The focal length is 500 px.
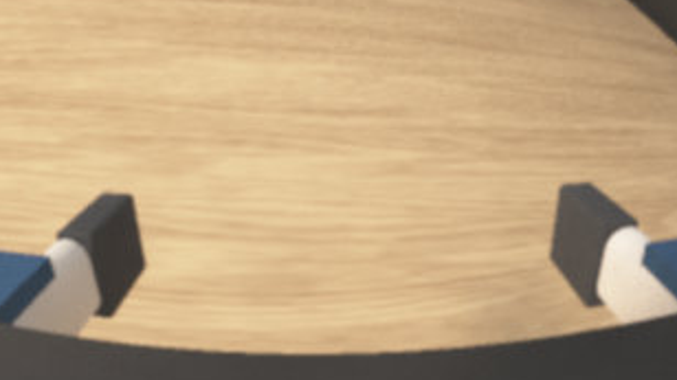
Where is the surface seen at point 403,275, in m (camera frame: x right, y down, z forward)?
(0.035, 0.047, 0.270)

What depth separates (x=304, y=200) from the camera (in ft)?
0.97

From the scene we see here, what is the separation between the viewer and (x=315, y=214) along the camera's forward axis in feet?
0.95

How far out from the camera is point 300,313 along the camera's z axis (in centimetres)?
24.5

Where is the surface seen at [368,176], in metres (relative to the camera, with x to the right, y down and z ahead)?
(0.019, -0.008, 0.318)

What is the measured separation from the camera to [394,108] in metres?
0.37

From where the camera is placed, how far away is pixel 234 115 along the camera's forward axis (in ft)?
1.11

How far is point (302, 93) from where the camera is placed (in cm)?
36.6

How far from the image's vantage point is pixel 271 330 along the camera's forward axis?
9.27 inches

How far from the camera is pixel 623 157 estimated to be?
1.243ft

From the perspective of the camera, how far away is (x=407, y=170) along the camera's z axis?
0.33 m

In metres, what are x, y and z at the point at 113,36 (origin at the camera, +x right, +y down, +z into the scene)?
(-0.194, -0.126, 0.380)
